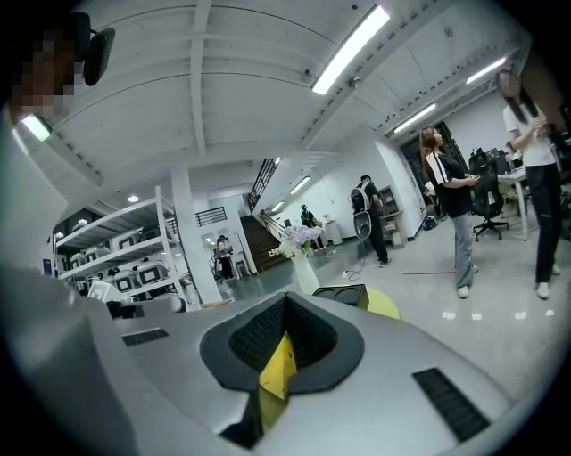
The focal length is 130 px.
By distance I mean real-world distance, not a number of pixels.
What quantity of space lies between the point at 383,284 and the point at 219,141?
11.335 ft

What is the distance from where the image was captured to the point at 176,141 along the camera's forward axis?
5.068ft

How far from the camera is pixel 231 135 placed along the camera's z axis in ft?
6.73

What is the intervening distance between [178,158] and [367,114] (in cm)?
381.2

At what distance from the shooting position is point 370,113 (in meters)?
2.22

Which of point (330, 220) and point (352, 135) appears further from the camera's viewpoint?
point (330, 220)

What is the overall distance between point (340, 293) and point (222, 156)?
98.31 inches

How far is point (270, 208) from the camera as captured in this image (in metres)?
4.74

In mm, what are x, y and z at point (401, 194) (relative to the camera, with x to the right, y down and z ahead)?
(2500, -729, 2425)

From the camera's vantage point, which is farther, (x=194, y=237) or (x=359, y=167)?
(x=359, y=167)

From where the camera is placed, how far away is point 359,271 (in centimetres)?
214.3

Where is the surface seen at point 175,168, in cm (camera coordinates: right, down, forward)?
(-164.7, -86.6, 155.6)

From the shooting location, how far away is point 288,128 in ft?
7.70

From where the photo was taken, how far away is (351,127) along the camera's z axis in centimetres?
268.5

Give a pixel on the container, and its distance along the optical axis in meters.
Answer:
(350, 295), 0.368 meters

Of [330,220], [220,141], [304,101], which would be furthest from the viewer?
[330,220]

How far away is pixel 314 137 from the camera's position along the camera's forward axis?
244.1cm

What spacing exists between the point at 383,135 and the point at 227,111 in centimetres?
384.0
